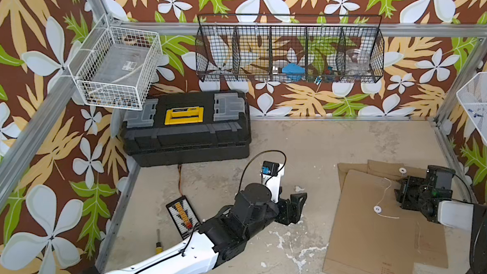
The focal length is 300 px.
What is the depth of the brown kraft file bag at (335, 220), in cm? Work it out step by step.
Endpoints: (322, 270), (348, 169)
Physical size ≈ 34.0 cm
Size in the image = √((348 - 322)² + (270 - 169)²) = 104 px
Depth = focal length × physical size / size in the image = 300 × 34.0 / 104 = 98.1 cm
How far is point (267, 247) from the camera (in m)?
0.903
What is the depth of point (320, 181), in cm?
105.1
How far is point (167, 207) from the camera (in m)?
0.964
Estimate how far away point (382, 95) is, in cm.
118.8
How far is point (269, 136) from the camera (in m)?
1.166
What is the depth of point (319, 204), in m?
0.991
